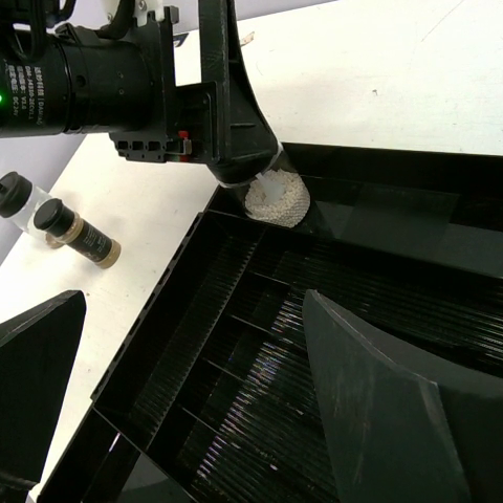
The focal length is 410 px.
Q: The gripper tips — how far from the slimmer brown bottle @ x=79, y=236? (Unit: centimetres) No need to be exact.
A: 37
